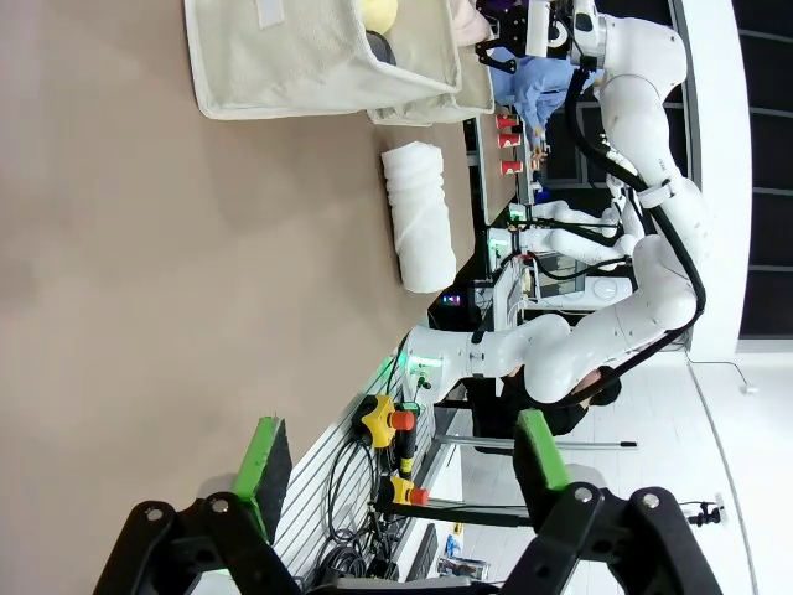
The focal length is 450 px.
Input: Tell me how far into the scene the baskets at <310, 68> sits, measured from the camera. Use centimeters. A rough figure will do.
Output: Estimated at 26 cm.
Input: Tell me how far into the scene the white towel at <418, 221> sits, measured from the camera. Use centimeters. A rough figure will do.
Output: Estimated at 60 cm.
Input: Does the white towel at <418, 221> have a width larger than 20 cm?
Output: Nope.
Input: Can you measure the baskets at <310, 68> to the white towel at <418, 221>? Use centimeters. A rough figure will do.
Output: About 35 cm apart.
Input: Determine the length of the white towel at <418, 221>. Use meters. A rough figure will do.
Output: around 0.21 m
